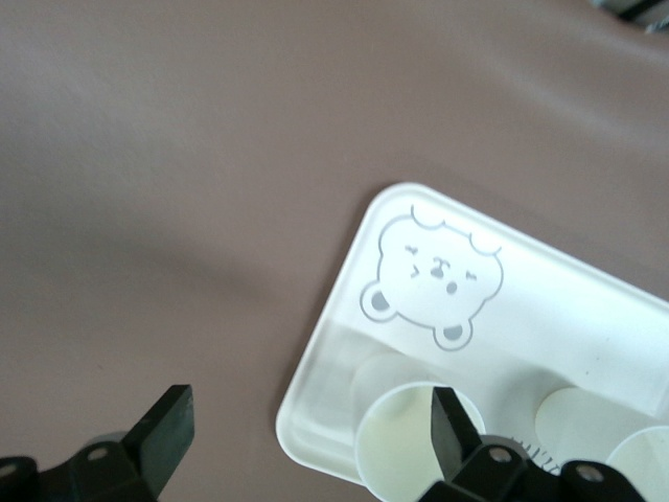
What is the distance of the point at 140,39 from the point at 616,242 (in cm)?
38.4

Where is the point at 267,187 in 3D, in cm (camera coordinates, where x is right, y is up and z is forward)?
(-5.0, 4.8, 28.8)

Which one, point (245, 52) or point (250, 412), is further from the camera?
point (250, 412)

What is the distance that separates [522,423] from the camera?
323mm

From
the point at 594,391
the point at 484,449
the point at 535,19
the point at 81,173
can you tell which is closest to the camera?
the point at 484,449

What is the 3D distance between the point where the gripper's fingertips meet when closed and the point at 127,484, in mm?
84

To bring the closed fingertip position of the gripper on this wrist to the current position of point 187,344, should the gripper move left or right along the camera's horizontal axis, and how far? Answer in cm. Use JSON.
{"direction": "left", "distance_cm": 9.8}

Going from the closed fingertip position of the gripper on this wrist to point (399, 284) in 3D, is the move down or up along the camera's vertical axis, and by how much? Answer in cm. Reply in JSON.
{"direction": "up", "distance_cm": 4.0}

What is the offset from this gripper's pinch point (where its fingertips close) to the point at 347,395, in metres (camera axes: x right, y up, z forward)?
(0.018, -0.043, 0.140)

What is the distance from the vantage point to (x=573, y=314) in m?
0.320

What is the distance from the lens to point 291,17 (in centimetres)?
28.0

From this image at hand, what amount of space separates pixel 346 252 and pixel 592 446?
206 millimetres

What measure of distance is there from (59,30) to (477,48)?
28.7cm

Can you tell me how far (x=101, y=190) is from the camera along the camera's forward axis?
27.5 centimetres

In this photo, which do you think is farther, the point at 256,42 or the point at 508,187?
the point at 508,187

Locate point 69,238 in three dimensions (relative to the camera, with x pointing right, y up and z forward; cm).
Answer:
(-18.4, 1.1, 27.6)

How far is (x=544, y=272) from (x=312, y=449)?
22.3 cm

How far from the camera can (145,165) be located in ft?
0.910

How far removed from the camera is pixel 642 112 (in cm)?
31.4

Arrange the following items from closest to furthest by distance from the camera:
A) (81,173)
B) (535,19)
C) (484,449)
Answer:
(484,449) < (81,173) < (535,19)

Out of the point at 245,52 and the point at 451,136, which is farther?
the point at 451,136

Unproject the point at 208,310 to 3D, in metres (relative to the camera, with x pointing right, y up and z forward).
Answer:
(-0.093, -0.039, 0.290)

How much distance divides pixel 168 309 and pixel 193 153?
0.364ft

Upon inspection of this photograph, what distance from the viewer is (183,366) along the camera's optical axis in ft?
0.957

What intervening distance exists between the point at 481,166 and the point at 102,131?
0.270 m

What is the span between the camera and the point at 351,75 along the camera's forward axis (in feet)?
0.944

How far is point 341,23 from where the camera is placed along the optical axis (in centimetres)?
28.4
